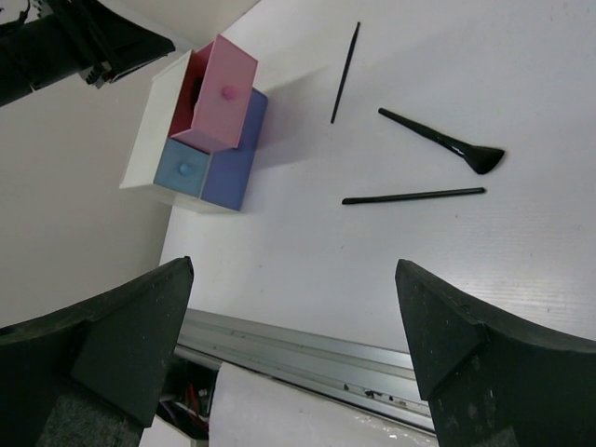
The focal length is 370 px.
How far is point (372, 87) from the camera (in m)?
0.49
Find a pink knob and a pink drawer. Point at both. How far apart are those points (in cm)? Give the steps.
Pink knob: pixel (228, 92), depth ≈ 54.0 cm
Pink drawer: pixel (208, 126), depth ≈ 52.1 cm
Offset across the image ≈ 6.0 cm
Depth offset = 54.0 - 52.1 = 1.9 cm
Straight-line distance = √(offset across the image² + depth offset²) = √(6.0² + 1.9²) = 6.3 cm
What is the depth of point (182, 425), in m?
0.62
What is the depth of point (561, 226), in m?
0.29
